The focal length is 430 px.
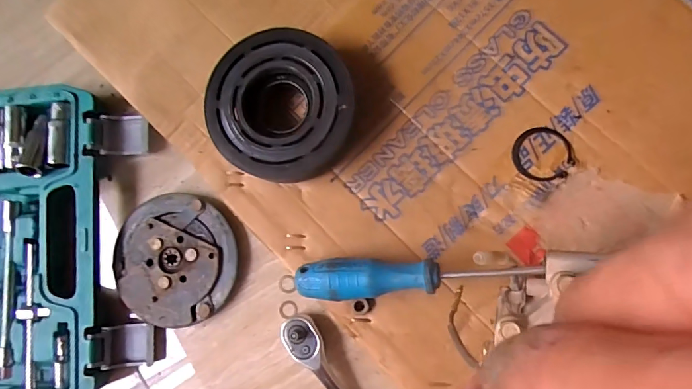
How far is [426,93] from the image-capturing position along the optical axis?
312 millimetres

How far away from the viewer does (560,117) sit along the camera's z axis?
11.69 inches

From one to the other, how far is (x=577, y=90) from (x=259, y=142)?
8.70 inches

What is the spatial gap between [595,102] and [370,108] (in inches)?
6.07

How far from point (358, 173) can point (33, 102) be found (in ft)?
0.869

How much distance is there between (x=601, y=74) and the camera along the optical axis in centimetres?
29.4

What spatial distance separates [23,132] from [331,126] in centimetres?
25.5

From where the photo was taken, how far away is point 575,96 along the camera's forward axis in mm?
296

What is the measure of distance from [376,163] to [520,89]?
4.48 inches

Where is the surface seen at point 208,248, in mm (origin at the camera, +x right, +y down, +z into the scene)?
(-104, 41, 324)

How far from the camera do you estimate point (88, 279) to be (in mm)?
319

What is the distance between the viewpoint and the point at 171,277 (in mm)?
324

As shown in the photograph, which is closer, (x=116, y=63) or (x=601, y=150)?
(x=601, y=150)

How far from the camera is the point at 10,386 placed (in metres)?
0.330

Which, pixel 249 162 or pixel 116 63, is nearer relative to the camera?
pixel 249 162

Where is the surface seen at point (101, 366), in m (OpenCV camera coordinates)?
(-0.182, 0.129, 0.320)

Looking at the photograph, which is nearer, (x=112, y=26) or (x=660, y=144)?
(x=660, y=144)

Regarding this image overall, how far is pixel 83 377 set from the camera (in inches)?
12.19

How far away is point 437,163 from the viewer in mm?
309

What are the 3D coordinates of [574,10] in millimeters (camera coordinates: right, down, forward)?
(159, -128, 298)

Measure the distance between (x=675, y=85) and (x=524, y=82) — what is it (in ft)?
0.317
